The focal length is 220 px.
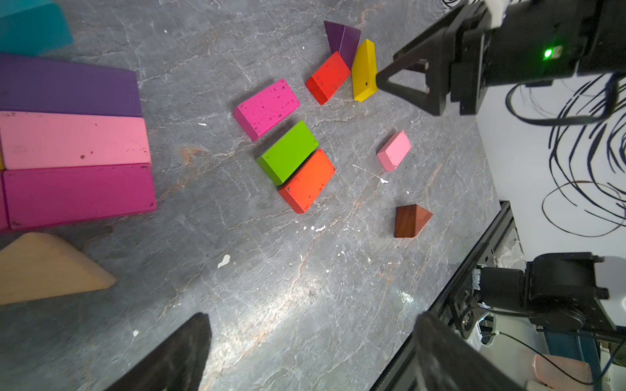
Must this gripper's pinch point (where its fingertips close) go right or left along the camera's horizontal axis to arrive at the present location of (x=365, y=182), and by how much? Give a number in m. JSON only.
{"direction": "right", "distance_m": 0.069}

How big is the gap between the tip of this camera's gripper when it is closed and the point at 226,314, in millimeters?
104

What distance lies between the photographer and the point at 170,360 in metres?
0.07

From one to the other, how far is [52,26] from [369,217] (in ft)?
0.95

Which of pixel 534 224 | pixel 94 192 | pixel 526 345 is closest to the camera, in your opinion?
pixel 94 192

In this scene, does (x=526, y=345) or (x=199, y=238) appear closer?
(x=199, y=238)

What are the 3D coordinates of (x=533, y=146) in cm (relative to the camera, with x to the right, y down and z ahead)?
(51.5, -11.2, 50.6)

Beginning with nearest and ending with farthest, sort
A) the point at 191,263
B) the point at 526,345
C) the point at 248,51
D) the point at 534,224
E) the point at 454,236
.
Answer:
the point at 191,263 < the point at 248,51 < the point at 454,236 < the point at 526,345 < the point at 534,224

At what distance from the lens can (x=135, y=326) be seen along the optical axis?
0.14 meters

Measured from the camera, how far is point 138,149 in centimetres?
14.0

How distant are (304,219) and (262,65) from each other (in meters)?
0.15

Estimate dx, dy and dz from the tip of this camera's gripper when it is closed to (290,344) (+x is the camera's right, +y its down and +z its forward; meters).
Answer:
(-0.017, 0.071, 0.098)

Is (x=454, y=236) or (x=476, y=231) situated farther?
(x=476, y=231)

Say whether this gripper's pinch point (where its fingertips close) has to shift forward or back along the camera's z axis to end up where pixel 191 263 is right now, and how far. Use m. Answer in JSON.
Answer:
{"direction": "forward", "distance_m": 0.065}

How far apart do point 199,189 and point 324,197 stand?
0.12 metres

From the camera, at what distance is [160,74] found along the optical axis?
166 millimetres

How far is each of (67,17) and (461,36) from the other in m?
0.28

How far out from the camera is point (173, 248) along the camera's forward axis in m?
0.15

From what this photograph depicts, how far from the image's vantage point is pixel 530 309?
31.8 cm

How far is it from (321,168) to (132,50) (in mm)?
169

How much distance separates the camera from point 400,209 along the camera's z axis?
0.984ft

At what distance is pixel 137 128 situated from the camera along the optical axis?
141 millimetres

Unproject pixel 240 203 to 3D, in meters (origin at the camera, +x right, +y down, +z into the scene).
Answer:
(-0.059, 0.005, 0.186)

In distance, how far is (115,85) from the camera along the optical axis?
13.8 cm

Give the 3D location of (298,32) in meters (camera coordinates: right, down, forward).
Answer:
(-0.014, -0.175, 0.248)

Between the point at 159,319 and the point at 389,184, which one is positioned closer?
the point at 159,319

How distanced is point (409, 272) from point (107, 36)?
37.5 centimetres
